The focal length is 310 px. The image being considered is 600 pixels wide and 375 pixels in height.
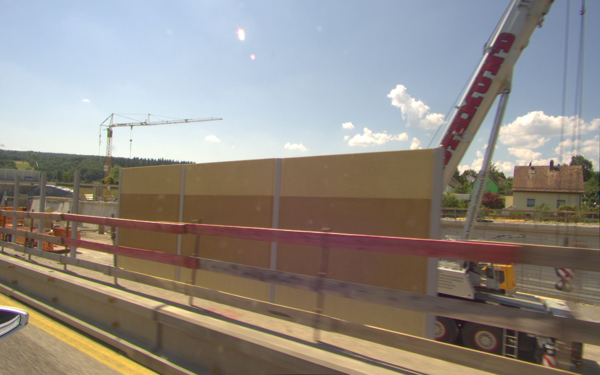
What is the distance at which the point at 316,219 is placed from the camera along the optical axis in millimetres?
9510

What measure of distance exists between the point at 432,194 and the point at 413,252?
1.49 m

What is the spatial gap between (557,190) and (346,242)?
56.0 meters

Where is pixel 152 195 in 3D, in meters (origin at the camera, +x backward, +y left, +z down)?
(-14.13, 6.79, 0.09)

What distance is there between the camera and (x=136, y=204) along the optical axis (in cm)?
1485

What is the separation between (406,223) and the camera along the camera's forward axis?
808 centimetres

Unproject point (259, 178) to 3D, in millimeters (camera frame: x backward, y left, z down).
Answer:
(-10775, 1442, -492)

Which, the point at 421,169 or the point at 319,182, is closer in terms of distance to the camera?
the point at 421,169

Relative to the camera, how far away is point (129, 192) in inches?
599

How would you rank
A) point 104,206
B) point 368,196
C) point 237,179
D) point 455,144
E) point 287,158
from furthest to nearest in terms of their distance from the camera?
point 104,206, point 455,144, point 237,179, point 287,158, point 368,196

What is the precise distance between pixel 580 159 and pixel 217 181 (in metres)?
12.9

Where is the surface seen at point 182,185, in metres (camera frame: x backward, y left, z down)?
(-13.08, 5.04, -0.30)

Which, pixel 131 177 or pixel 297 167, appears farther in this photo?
pixel 131 177

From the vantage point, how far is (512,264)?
19741mm

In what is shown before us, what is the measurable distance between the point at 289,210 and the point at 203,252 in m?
4.36

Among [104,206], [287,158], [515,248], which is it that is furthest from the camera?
[104,206]

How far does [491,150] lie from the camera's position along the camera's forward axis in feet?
38.6

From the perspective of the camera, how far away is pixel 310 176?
31.8ft

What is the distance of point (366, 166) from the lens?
28.6 ft

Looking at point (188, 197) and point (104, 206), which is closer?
point (188, 197)

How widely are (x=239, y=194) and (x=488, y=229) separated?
2294cm

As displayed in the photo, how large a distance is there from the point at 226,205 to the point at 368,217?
18.4 feet

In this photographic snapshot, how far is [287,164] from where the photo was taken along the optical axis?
1018cm
